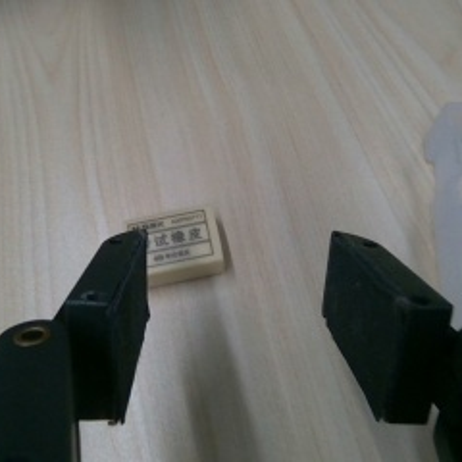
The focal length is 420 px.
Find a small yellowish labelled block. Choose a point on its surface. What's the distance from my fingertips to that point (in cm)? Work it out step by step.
Where the fingertips would meet: at (228, 263), depth: about 11.2 cm
Small yellowish labelled block: at (185, 256), depth: about 13.9 cm
Forward = object depth - fingertip depth = 13.9 - 11.2 = 2.7 cm
Right of the fingertips: about -1.2 cm
Down from the fingertips: about 0.0 cm
Distance = sqrt(forward^2 + right^2 + down^2) = sqrt(2.7^2 + (-1.2)^2 + 0.0^2) = 3.0 cm
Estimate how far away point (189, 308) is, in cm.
14.4
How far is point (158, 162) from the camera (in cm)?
17.1
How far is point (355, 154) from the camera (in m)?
0.164
